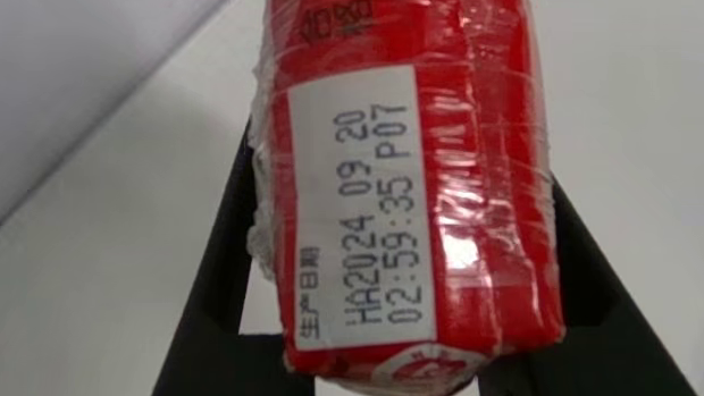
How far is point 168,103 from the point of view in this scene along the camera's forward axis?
0.323 meters

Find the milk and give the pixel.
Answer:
(410, 149)

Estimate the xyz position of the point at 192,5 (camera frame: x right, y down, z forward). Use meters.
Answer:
(-0.071, -0.086, 0.319)

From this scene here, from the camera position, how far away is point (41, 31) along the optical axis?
25.8cm

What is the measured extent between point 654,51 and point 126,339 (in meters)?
0.243

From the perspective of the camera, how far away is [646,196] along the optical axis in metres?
0.282

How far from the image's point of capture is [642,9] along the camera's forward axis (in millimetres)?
307

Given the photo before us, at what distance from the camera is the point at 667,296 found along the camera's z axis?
0.270m

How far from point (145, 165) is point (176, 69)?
47 millimetres

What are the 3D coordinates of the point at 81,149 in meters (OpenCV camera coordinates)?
(-0.121, -0.022, 0.322)

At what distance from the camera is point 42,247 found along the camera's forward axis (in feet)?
1.012

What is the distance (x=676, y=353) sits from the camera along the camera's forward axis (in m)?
0.263

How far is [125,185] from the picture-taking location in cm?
31.3
